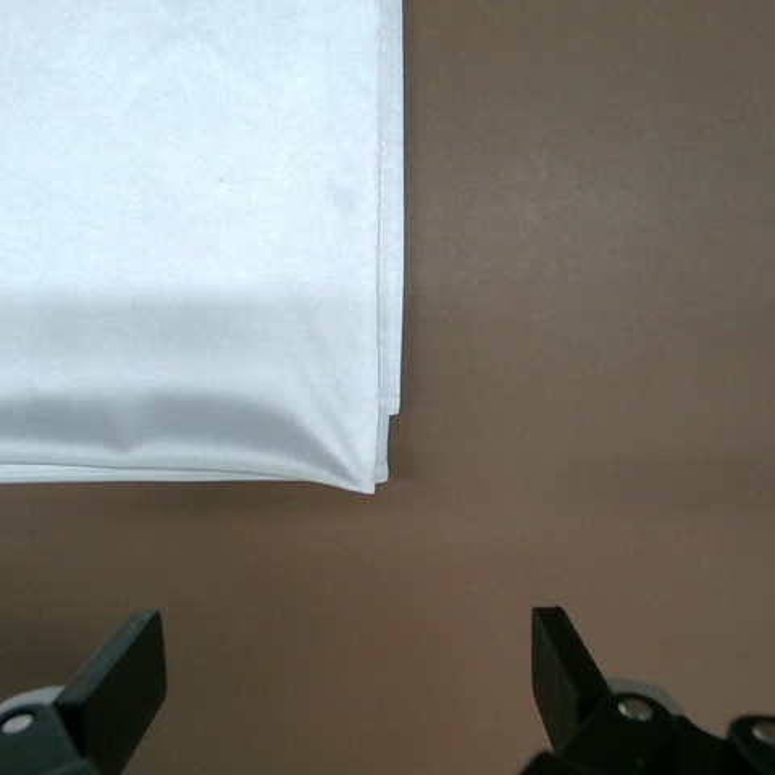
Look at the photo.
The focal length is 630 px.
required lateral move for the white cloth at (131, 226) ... left
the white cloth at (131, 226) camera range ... 12 inches
